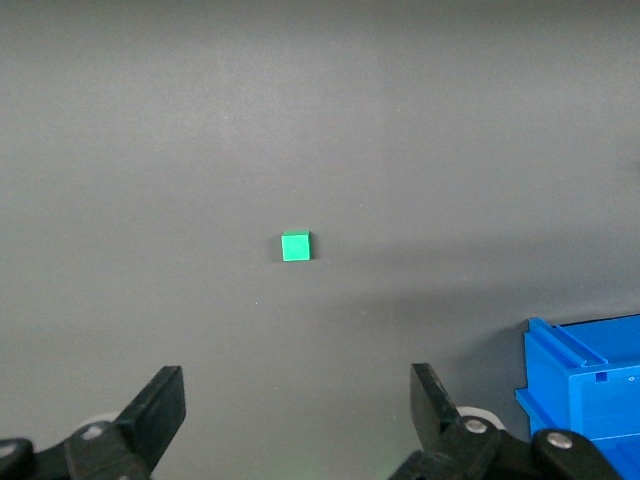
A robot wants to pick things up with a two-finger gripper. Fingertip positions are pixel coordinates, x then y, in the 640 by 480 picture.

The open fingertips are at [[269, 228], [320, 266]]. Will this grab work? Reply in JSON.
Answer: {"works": true}

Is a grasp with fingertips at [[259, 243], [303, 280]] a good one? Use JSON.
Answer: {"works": false, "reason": "slips"}

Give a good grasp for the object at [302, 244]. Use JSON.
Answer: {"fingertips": [[277, 245], [317, 243]]}

